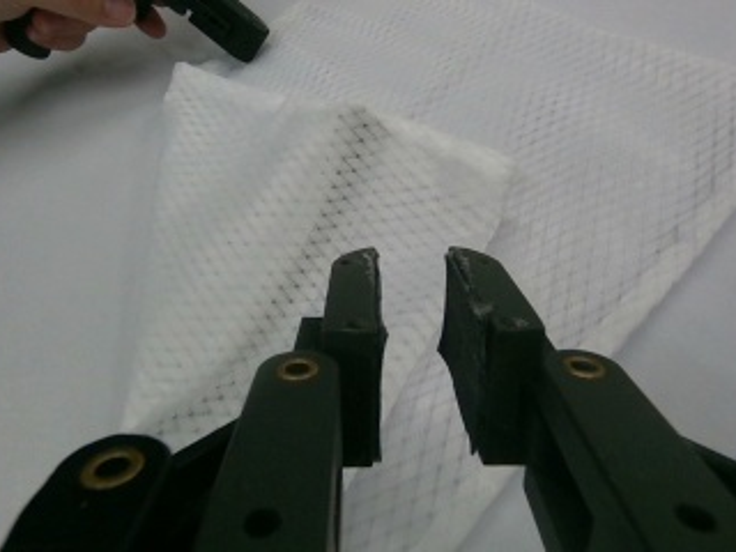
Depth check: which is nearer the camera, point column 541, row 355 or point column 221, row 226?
point column 541, row 355
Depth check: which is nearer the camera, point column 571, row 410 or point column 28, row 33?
point column 571, row 410
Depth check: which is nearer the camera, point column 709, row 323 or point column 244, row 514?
point column 244, row 514
